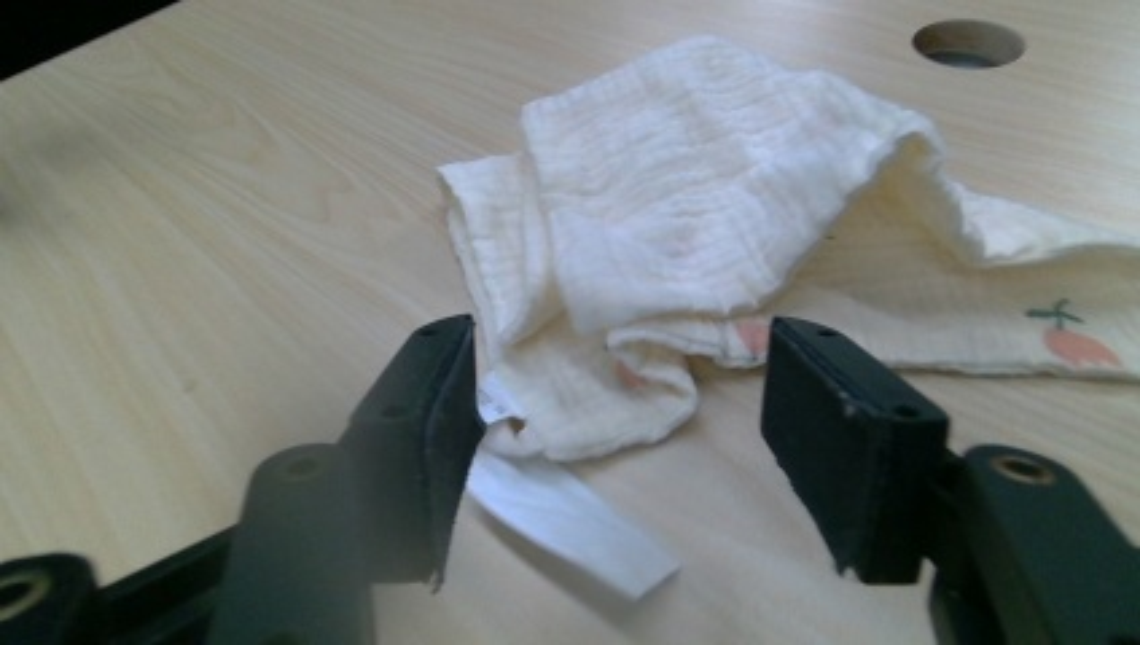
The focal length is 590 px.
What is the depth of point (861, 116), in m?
0.20
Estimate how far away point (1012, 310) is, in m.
0.20
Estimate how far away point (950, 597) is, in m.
0.07
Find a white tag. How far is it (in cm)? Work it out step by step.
Position in the image: (571, 517)
Endpoints: (549, 554), (589, 491)
Size in the image = √((589 - 549)² + (554 - 491)²) = 75 px
Physical size ≈ 2.1 cm
Distance = focal length × physical size / size in the image = 590 × 2.1 / 75 = 16.5 cm
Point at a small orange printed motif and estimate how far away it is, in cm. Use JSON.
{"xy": [1074, 345], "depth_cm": 18.4}
